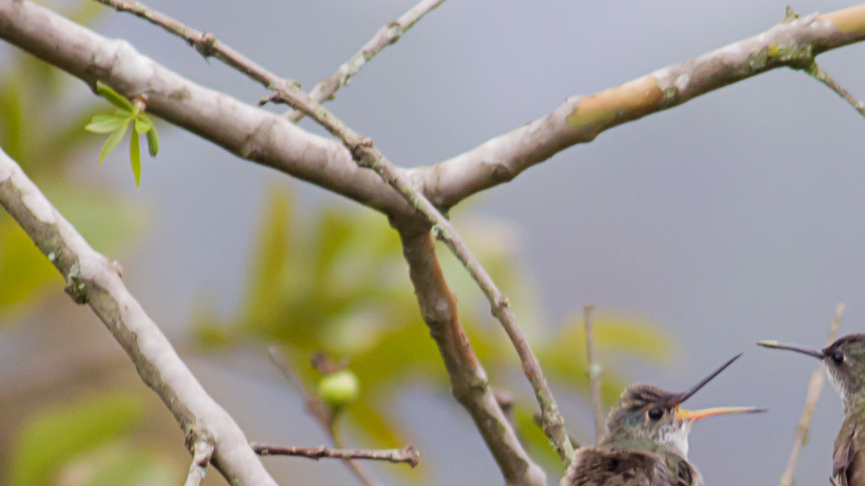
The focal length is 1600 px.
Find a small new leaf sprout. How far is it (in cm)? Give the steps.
Position in the image: (125, 127)
Opposite edges: (97, 83), (142, 183)
Apparent size = √((142 - 97)² + (183 - 83)²) = 110 px
True size ≈ 3.2 cm
Distance = focal length × true size / apparent size = 1600 × 3.2 / 110 = 46.5 cm
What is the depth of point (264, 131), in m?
0.519
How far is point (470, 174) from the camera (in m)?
0.527
